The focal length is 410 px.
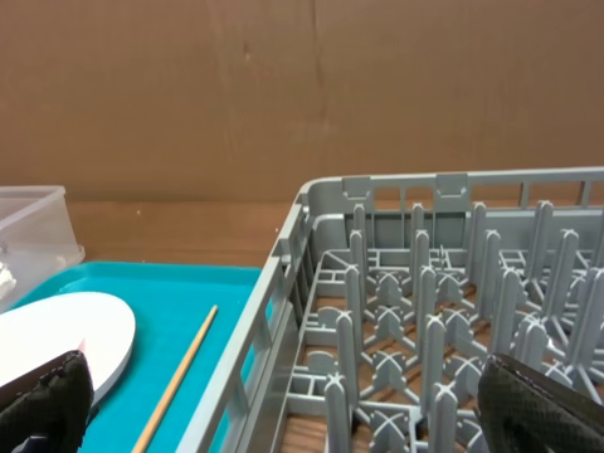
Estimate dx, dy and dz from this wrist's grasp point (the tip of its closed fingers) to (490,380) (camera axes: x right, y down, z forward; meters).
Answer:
(0.047, 0.000, -0.002)

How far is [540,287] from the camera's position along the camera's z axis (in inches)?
14.95

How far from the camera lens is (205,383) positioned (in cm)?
32.8

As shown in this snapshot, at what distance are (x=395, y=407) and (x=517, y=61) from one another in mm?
429

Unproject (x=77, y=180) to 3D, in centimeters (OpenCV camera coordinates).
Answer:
(-43.5, -8.9, 76.8)

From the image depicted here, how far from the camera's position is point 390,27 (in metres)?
0.508

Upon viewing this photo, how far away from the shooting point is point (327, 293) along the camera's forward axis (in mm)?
417

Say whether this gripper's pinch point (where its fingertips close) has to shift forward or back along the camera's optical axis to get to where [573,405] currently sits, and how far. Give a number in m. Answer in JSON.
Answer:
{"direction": "back", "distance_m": 0.025}

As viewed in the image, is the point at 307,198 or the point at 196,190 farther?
the point at 196,190

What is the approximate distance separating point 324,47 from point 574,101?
0.311 metres

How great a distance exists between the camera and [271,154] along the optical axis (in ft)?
2.057

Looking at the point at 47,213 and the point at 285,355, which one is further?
the point at 47,213

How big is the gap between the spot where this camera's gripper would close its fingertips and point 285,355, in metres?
0.214

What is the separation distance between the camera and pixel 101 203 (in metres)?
0.745

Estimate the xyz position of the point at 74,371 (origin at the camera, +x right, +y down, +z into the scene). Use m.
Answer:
(-0.050, 0.032, 0.087)

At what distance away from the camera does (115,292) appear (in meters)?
0.461

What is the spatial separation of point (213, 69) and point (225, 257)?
0.279 meters

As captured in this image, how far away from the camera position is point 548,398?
0.243 ft

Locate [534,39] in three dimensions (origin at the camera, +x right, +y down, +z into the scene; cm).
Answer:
(26.6, -21.5, 47.7)

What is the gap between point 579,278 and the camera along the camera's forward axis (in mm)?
349

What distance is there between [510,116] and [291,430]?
454mm

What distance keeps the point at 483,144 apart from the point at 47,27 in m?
0.689

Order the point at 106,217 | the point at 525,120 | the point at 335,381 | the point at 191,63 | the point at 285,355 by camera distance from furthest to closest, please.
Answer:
the point at 106,217 > the point at 191,63 > the point at 525,120 > the point at 285,355 > the point at 335,381

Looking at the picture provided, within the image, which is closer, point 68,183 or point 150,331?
point 150,331

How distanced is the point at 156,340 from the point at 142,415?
3.37 inches

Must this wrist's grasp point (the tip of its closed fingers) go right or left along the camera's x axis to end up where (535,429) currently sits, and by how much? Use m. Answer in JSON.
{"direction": "right", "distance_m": 0.048}

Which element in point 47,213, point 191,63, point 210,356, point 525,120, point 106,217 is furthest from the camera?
point 106,217
